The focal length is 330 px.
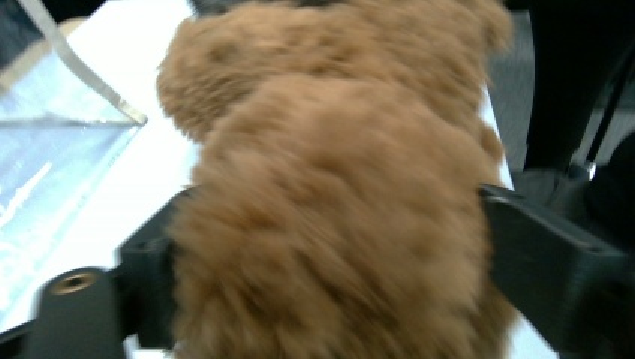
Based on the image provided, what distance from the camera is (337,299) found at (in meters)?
0.066

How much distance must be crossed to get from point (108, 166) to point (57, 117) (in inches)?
4.19

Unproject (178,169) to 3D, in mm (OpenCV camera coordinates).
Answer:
(-109, -8, 255)

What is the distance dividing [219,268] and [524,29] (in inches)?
67.30

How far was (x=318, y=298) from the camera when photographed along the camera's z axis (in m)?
0.064

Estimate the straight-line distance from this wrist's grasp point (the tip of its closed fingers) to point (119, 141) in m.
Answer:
0.254

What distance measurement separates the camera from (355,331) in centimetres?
6.7

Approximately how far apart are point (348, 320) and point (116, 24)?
0.516 m

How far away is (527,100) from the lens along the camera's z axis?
1.161m

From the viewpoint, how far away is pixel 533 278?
70 mm

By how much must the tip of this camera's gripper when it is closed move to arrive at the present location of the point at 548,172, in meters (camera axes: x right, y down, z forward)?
(0.245, -0.015, 0.242)

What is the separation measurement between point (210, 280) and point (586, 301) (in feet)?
0.235

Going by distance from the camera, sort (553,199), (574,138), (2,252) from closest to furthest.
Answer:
(2,252)
(553,199)
(574,138)

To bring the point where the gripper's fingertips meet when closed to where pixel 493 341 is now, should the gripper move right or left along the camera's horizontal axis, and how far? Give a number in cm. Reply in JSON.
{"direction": "right", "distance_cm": 3.6}

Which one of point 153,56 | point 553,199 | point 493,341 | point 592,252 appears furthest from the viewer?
point 153,56

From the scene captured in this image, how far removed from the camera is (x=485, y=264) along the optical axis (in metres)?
0.081

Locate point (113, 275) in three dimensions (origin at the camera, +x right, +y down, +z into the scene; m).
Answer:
(-0.039, 0.019, 0.062)

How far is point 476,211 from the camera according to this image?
0.278 feet

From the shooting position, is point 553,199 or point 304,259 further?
point 553,199

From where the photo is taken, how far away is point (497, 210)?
0.080m

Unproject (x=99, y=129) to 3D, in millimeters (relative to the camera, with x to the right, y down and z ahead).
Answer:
(-201, -47, 298)

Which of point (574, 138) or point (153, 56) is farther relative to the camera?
point (574, 138)

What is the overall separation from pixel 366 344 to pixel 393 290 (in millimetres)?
12

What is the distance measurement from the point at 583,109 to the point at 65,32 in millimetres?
691

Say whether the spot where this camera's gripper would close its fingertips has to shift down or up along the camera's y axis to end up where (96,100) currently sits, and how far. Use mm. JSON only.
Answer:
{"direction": "up", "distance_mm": 86}

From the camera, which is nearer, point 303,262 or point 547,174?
point 303,262

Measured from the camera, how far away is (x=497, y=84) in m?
1.242
